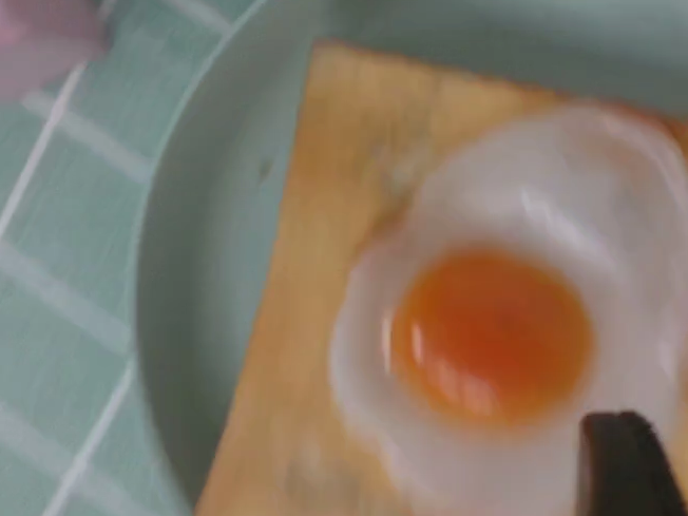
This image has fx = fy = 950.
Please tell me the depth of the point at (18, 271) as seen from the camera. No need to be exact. 27 cm.
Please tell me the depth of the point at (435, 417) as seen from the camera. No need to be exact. 19 cm.
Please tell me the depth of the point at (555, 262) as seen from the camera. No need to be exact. 18 cm.
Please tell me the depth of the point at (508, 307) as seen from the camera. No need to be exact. 18 cm.
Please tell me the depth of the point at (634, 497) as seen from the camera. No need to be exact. 9 cm.
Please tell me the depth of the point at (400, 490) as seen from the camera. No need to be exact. 19 cm.
